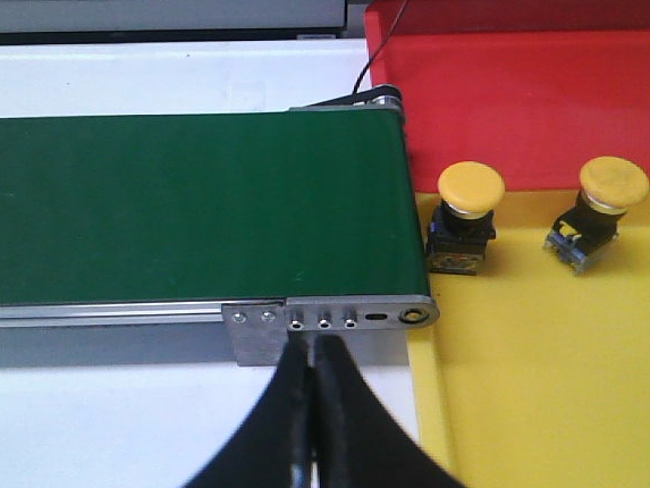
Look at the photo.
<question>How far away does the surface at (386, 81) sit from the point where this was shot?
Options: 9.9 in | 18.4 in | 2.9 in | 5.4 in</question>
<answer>18.4 in</answer>
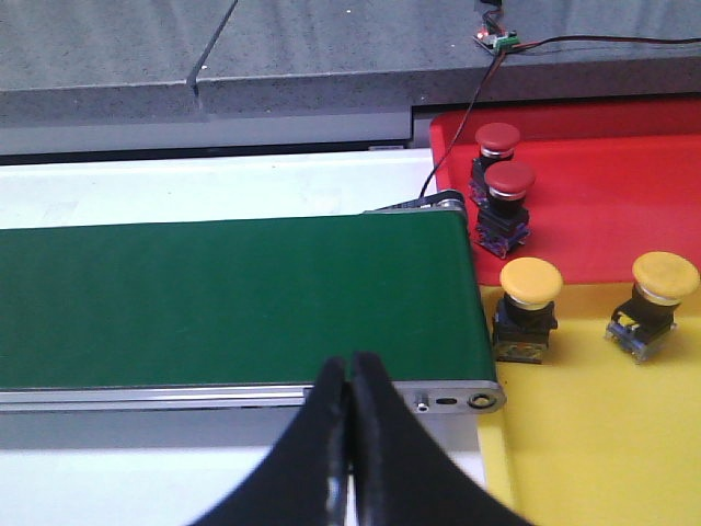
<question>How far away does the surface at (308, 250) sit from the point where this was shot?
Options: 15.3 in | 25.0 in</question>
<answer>15.3 in</answer>
